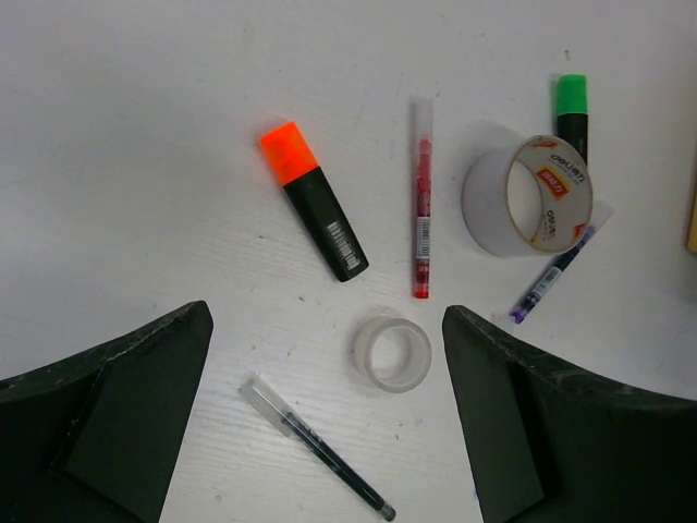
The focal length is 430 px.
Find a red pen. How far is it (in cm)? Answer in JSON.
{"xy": [422, 106], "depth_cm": 30.9}
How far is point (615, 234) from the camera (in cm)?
38.2
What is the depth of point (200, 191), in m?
0.26
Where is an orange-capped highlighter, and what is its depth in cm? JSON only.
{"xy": [296, 168], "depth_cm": 26.2}
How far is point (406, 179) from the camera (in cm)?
30.7
